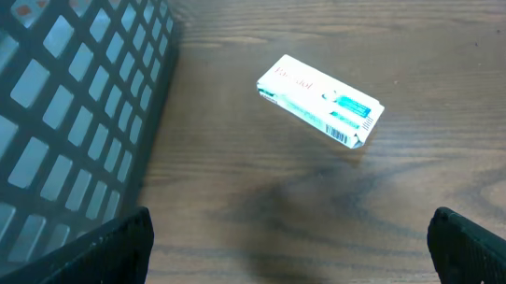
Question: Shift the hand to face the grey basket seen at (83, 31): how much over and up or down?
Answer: Left: 14 cm, up: 3 cm.

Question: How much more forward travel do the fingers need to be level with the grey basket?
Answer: About 14 cm.

